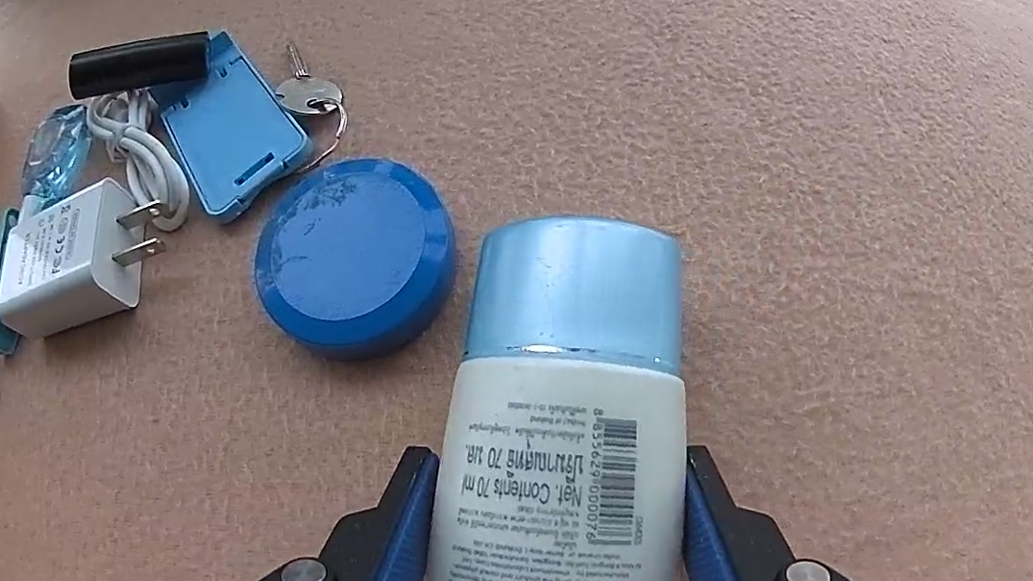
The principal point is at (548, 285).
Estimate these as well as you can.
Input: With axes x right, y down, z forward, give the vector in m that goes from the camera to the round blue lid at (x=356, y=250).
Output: [-0.045, -0.013, 0.130]
